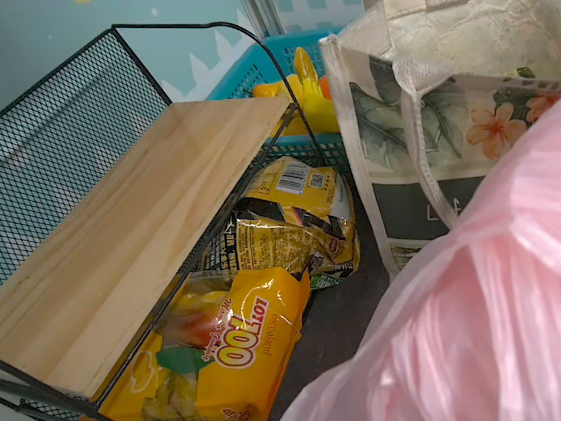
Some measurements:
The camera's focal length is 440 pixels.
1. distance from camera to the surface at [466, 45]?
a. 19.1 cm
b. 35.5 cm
b.
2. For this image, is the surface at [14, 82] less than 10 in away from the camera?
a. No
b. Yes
a.
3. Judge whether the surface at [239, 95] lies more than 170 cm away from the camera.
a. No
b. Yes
a.
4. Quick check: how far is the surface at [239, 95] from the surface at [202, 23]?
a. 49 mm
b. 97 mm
b.
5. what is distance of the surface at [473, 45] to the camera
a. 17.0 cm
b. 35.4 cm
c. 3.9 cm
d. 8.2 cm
b.
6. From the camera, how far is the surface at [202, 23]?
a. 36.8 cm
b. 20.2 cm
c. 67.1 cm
c.
